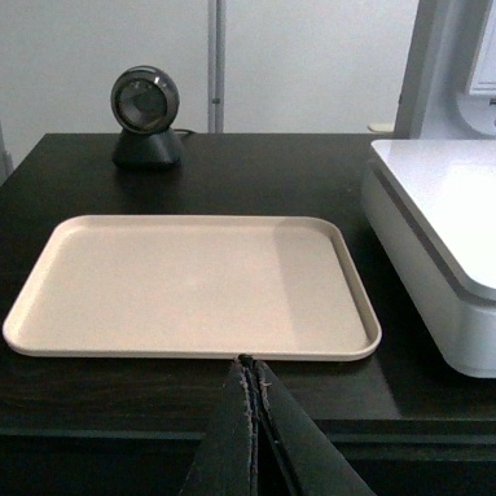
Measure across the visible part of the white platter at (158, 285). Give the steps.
Real size ≈ 30.4 cm
Edge pixels: (24, 284), (363, 289)
Apparent size = sqrt((363 - 24)^2 + (289 - 284)^2) = 339 px
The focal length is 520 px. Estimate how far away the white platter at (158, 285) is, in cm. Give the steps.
Distance = focal length * real size / apparent size = 520 * 30.4 / 339 = 46.6 cm
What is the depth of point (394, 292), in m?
0.473
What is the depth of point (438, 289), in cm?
38.2
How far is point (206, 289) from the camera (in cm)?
48.2
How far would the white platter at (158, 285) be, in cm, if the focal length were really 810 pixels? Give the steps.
Distance = focal length * real size / apparent size = 810 * 30.4 / 339 = 72.6 cm
